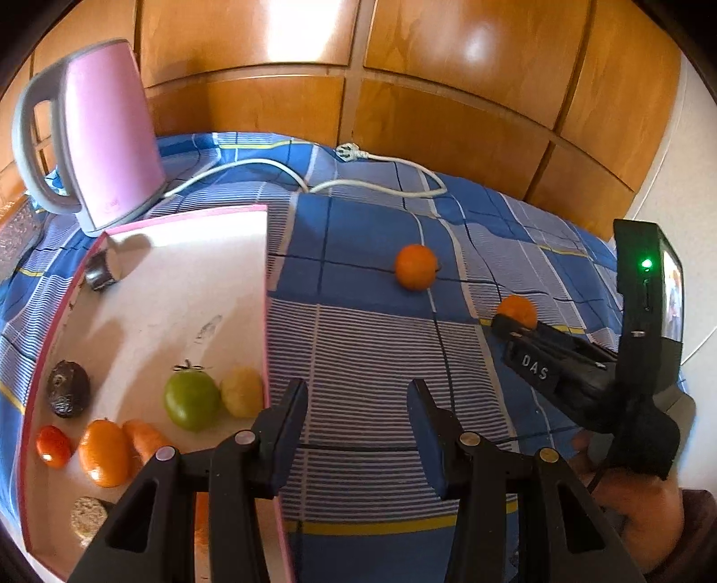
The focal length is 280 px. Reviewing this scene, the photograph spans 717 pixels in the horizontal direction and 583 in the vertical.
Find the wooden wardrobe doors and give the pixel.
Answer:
(403, 67)

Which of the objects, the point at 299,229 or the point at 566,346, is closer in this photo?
the point at 566,346

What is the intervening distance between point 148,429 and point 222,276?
0.432 ft

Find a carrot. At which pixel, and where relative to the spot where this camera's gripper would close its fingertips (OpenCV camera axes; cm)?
[143, 437], offset (-11.1, 3.1, -2.9)

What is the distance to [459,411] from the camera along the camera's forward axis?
166mm

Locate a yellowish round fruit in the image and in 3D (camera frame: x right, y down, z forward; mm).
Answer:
[242,391], at (-57, 40, 127)

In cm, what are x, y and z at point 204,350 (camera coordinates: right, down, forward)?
(-9.9, 2.5, 16.0)

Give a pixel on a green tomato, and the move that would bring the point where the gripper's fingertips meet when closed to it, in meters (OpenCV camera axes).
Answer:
(192, 400), offset (-0.079, 0.008, -0.019)

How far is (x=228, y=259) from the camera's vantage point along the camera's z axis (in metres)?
0.213

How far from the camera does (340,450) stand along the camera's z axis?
5.50 inches

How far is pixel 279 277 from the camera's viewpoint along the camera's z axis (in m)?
0.218

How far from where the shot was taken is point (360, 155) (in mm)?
388

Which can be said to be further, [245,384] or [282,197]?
[282,197]

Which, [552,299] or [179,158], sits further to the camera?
[179,158]

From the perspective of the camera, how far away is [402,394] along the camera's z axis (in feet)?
0.555

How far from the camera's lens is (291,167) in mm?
357

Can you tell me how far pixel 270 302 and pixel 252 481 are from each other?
0.152 m

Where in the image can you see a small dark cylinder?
[101, 271]

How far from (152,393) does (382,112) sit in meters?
0.461

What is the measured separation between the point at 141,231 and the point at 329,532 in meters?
0.290

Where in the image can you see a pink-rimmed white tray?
(259, 313)

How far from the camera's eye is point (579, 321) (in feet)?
0.820

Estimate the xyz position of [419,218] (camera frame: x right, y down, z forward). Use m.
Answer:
(0.072, -0.106, 0.292)
